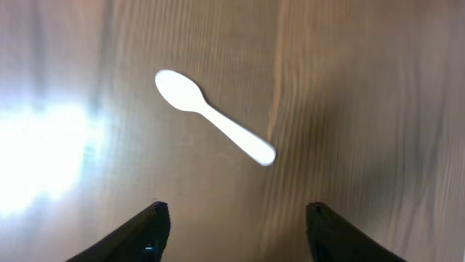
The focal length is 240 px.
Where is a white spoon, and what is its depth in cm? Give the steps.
Pixel: (179, 91)
Endpoints: (156, 75), (275, 155)
Size in pixels = sqrt((275 - 156)**2 + (155 - 75)**2) = 143 px
Physical size ~ 16.3 cm
Depth = focal length * physical size / size in pixels = 240 * 16.3 / 143 = 27.4 cm
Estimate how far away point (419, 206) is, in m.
0.345
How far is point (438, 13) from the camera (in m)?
0.339
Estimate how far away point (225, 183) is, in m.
0.276
